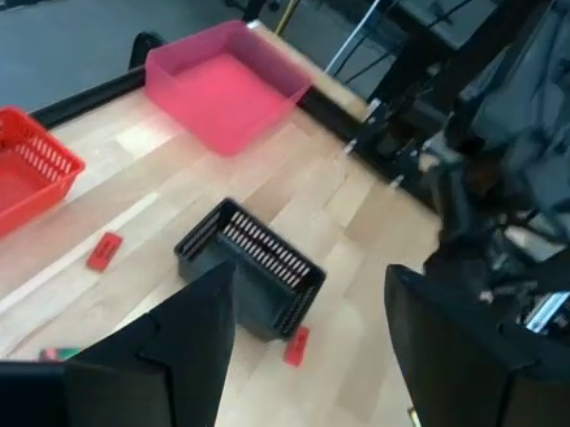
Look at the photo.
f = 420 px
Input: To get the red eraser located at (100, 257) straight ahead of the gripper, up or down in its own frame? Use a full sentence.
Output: To aim directly at the red eraser located at (100, 257), the end effector must shift, in its own frame, down.
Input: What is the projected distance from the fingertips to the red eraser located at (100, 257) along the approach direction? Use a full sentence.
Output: Only counting the approach direction, the red eraser located at (100, 257) is forward of the fingertip plane by 12.4 in.
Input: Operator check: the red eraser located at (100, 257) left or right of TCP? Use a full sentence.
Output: To center on the red eraser located at (100, 257), the arm must translate left.
